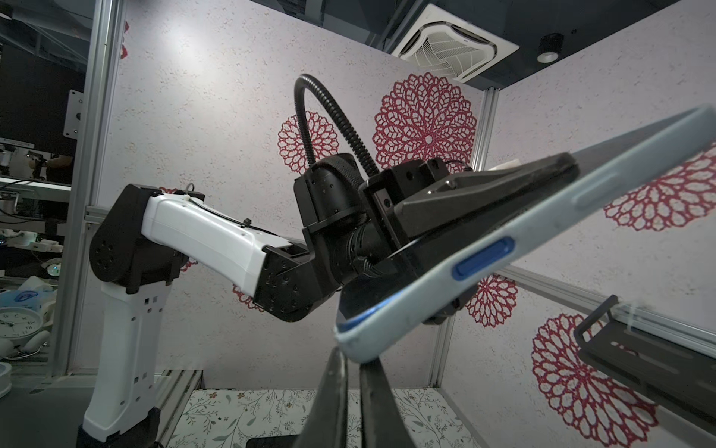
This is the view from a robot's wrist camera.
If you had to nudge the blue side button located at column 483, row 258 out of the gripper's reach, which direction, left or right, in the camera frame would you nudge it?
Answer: Right
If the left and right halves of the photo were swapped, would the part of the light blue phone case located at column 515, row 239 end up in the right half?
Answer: No
